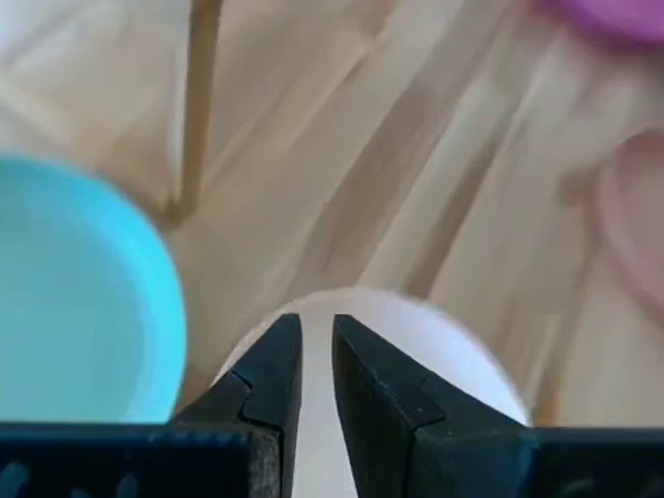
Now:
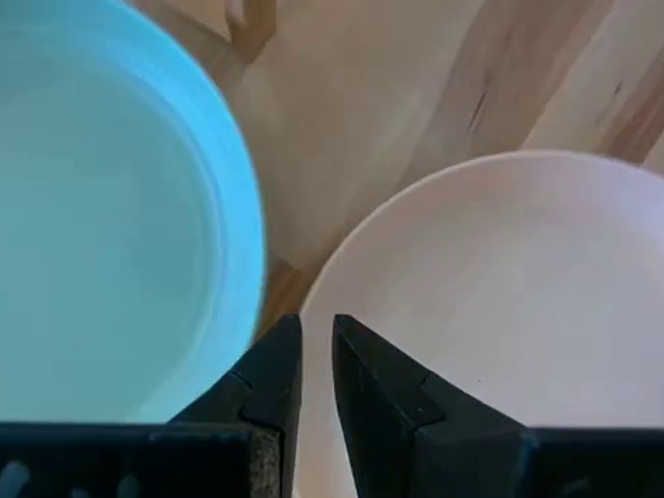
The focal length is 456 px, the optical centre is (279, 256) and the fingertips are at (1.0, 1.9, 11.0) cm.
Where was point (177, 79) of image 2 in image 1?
[129, 231]
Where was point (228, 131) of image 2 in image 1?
[161, 264]
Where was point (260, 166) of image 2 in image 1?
[185, 289]
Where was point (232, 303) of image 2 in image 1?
[154, 392]
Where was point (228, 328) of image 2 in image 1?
[150, 411]
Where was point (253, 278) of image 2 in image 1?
[174, 374]
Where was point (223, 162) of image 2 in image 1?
[157, 287]
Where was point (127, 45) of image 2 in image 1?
[92, 206]
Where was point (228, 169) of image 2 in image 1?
[160, 292]
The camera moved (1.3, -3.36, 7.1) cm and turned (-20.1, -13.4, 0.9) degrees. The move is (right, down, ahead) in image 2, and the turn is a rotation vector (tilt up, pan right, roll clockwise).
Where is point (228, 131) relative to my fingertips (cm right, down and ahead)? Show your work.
Match in image 1: (161, 264)
Lens distortion: small
Corrected for the turn = (161, 264) rotated by (20.1, 13.4, -0.9) degrees = (267, 101)
Shift in x = 267 - 228 = 39 px
Pixels from centre = 267 - 279 = -12 px
Depth = (focal length * move right - pixels from centre * move ahead) / shift = (456 * 1.3 - (-12) * 7.1) / 39 = (592.8 - (-85.2)) / 39 = 678 / 39 = 17.4 cm
Right of the camera = (x - centre x) * depth / focal length = (228 - 279) * 17.4 / 456 = -1.9 cm
Down from the camera = (y - centre y) * depth / focal length = (131 - 256) * 17.4 / 456 = -4.8 cm
Offset = (right, down, depth) - fingertips = (-1.9, -4.8, 17.4) - (1.0, 1.9, 11.0) = (-2.9, -6.7, 6.4) cm
Between the fingers? no
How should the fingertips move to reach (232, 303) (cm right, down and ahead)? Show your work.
Match in image 1: (154, 392)
Lens distortion: small
Corrected for the turn = (154, 392) rotated by (20.1, 13.4, -0.9) degrees = (268, 227)
Shift in y = 227 - 303 = -76 px
Pixels from centre = 227 - 256 = -29 px
Depth = (focal length * move down - pixels from centre * move ahead) / shift = (456 * (-3.36) - (-29) * 7.1) / (-76) = (-1532.16 - (-205.9)) / (-76) = -1326.26 / (-76) = 17.5 cm
Right of the camera = (x - centre x) * depth / focal length = (232 - 279) * 17.5 / 456 = -1.8 cm
Down from the camera = (y - centre y) * depth / focal length = (303 - 256) * 17.5 / 456 = 1.8 cm
Offset = (right, down, depth) - fingertips = (-1.8, 1.8, 17.5) - (1.0, 1.9, 11.0) = (-2.8, -0.1, 6.5) cm
Between the fingers? no
